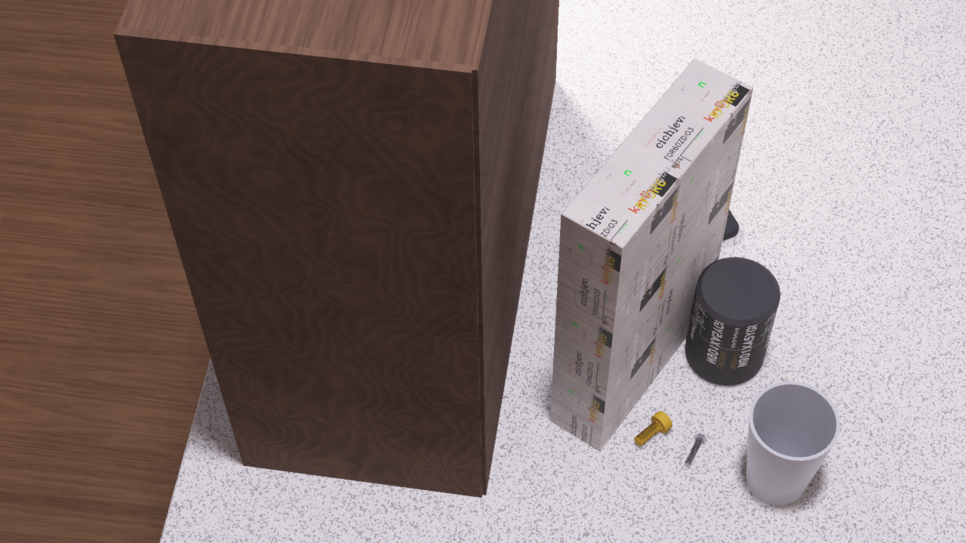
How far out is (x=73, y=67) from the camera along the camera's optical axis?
2.534m

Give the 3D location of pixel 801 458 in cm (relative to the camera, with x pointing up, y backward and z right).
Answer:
(-15.3, -126.3, 26.1)

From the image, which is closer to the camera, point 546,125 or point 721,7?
point 546,125

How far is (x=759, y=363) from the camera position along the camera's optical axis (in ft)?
4.638

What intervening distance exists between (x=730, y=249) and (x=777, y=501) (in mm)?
279

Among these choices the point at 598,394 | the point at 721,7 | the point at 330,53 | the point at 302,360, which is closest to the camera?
the point at 330,53

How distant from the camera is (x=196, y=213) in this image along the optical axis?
3.497ft

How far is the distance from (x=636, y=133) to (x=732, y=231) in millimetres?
359

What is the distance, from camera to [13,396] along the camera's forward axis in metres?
2.181

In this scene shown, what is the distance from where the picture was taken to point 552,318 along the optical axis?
147.0 centimetres

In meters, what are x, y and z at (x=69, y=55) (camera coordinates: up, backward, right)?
(0.358, -2.549, -0.685)

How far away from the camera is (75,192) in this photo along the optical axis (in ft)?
7.829

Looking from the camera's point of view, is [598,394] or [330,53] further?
[598,394]

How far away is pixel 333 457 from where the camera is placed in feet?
4.404

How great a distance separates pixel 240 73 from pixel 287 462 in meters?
0.519

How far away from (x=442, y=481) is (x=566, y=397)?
0.430 feet

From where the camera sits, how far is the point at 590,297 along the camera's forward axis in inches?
47.43
